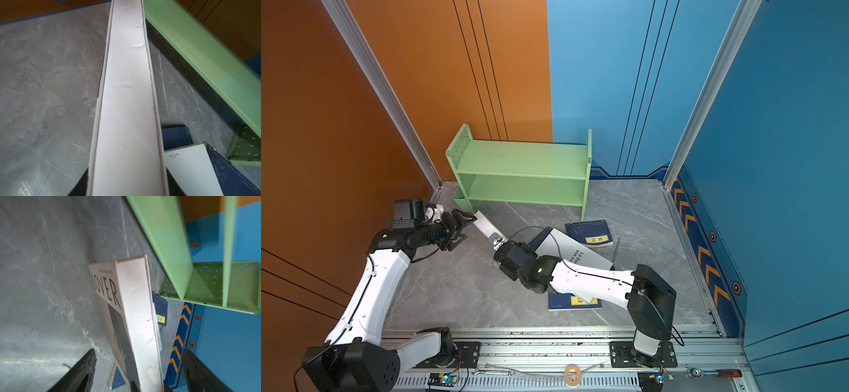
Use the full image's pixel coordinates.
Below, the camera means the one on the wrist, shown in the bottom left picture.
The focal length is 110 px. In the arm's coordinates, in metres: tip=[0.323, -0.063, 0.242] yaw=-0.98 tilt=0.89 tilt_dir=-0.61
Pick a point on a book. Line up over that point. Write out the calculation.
Book: pixel (136, 314)
Spot straight below the gripper: (58, 303)
Offset right in the picture ≈ 0.034 m
Offset up in the picture ≈ 0.015 m (measured in the arm's xy plane; from this camera angle, the point appears below the landing spot)
Picture right, in the arm's axes = (cos(yaw), sin(yaw)) = (cos(-0.98), sin(-0.98)) = (0.557, -0.830)
Picture up, in the arm's axes = (-sin(yaw), cos(yaw)) = (0.830, 0.557)
Move = offset right × picture right + offset up × picture up = 0.034 × (0.557, -0.830) + 0.015 × (0.830, 0.557) = (0.031, -0.020) m
Target = tip + move = (0.323, -0.063) + (0.031, -0.020) = (0.354, -0.083) m
Distance to move = √(0.031² + (-0.020)²) = 0.037 m
Lined up before moving (within 0.02 m)? 0.037 ≥ 0.02, so no
